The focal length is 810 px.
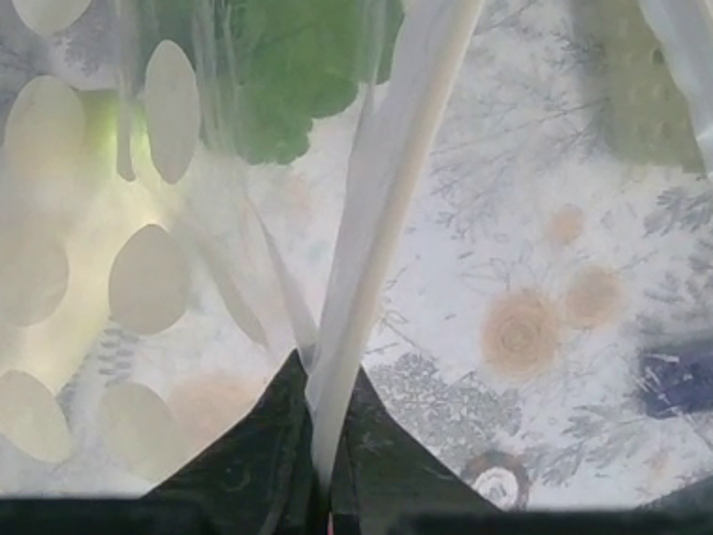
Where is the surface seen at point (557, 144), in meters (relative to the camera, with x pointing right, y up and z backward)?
(0.092, 0.056, -0.373)

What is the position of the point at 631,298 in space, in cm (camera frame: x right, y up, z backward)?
(13.4, -1.5, -39.8)

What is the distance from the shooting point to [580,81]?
37.3 centimetres

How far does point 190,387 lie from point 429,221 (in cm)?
16.7

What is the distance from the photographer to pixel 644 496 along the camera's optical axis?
416 millimetres

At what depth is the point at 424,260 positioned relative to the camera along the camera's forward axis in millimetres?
354

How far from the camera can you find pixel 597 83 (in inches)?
14.82

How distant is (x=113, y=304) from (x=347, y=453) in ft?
0.422

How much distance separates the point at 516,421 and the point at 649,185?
0.430 feet

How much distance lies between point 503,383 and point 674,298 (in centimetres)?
10.4

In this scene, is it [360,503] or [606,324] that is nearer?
[360,503]

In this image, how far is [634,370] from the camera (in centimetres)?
40.4

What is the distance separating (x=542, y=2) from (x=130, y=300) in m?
0.243

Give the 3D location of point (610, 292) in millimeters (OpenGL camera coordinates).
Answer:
(122, -12, -393)

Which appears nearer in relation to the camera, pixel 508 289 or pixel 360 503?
pixel 360 503

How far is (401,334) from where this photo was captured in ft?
1.158

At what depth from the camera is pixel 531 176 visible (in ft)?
1.211

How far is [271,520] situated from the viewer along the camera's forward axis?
2.90 inches

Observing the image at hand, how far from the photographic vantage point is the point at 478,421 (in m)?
0.374

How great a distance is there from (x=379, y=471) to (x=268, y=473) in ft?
0.040
